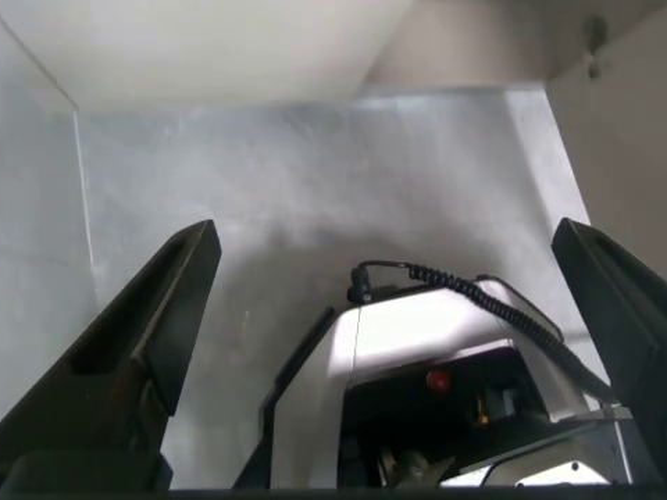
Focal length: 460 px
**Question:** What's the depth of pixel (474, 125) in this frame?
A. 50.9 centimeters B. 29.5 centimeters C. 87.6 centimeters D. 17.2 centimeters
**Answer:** C

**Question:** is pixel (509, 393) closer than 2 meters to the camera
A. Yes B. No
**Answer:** A

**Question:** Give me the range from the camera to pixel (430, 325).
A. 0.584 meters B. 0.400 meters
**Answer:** A

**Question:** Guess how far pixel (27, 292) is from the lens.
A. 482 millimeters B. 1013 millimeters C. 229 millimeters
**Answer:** A

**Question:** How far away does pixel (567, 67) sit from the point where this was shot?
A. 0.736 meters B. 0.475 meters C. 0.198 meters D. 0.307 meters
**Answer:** A

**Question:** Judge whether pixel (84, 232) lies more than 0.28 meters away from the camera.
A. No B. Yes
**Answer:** B

